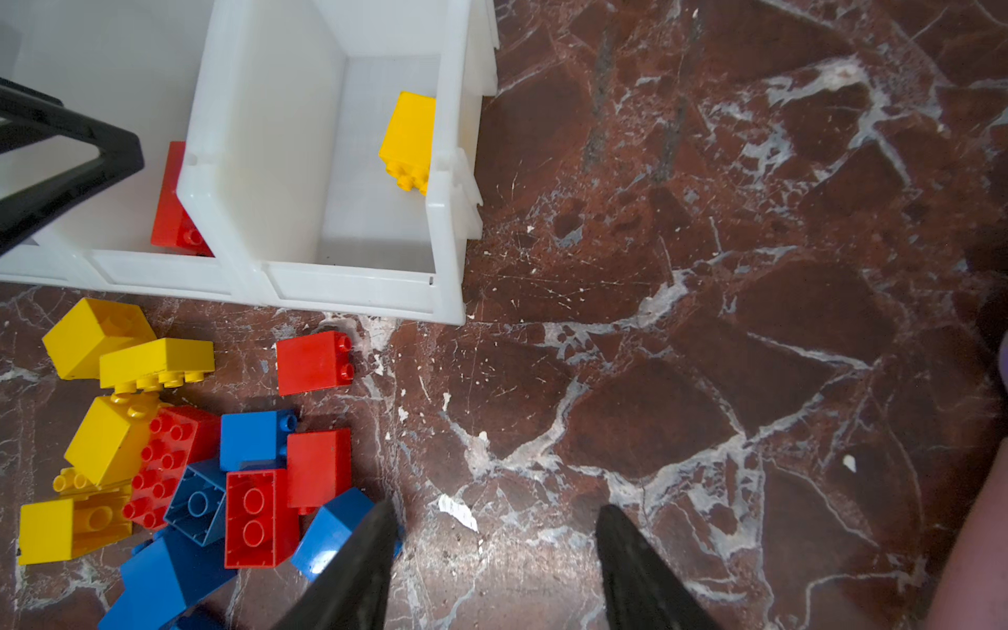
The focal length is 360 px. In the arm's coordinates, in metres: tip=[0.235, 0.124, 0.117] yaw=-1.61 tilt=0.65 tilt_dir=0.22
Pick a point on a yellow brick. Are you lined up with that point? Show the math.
Yellow brick: pixel (152, 366)
Going straight down, the gripper lands at: (524, 442)
Offset right in the image ≈ -0.219 m
Offset up in the image ≈ 0.041 m
Image right, in the arm's axes = (cos(yaw), sin(yaw)) = (cos(-1.61), sin(-1.61)) = (-0.039, -0.999)
Image up, in the arm's axes = (-sin(yaw), cos(yaw)) = (0.999, -0.039)
Move = offset right × image right + offset up × image up = -0.219 × (-0.039, -0.999) + 0.041 × (0.999, -0.039) = (0.050, 0.217) m
Target = tip + move = (0.235, 0.124) + (0.050, 0.217) = (0.285, 0.341) m
Length of the move = √(0.050² + 0.217²) = 0.223 m
Lined up (within 0.02 m)? 0.223 ≥ 0.02, so no
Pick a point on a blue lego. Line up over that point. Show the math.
Blue lego: pixel (253, 434)
Going straight down, the gripper lands at: (524, 442)
Offset right in the image ≈ -0.162 m
Offset up in the image ≈ 0.004 m
Image right, in the arm's axes = (cos(yaw), sin(yaw)) = (cos(-1.61), sin(-1.61)) = (-0.039, -0.999)
Image up, in the arm's axes = (-sin(yaw), cos(yaw)) = (0.999, -0.039)
Move = offset right × image right + offset up × image up = -0.162 × (-0.039, -0.999) + 0.004 × (0.999, -0.039) = (0.010, 0.162) m
Target = tip + move = (0.235, 0.124) + (0.010, 0.162) = (0.245, 0.286) m
Length of the move = √(0.010² + 0.162²) = 0.162 m
Lined up before the move (within 0.02 m)? 0.162 ≥ 0.02, so no
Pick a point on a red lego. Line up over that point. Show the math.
Red lego: pixel (313, 359)
Going straight down, the gripper lands at: (524, 442)
Offset right in the image ≈ -0.125 m
Offset up in the image ≈ 0.044 m
Image right, in the arm's axes = (cos(yaw), sin(yaw)) = (cos(-1.61), sin(-1.61)) = (-0.039, -0.999)
Image up, in the arm's axes = (-sin(yaw), cos(yaw)) = (0.999, -0.039)
Move = offset right × image right + offset up × image up = -0.125 × (-0.039, -0.999) + 0.044 × (0.999, -0.039) = (0.049, 0.123) m
Target = tip + move = (0.235, 0.124) + (0.049, 0.123) = (0.284, 0.247) m
Length of the move = √(0.049² + 0.123²) = 0.132 m
Lined up before the move (within 0.02 m)? 0.132 ≥ 0.02, so no
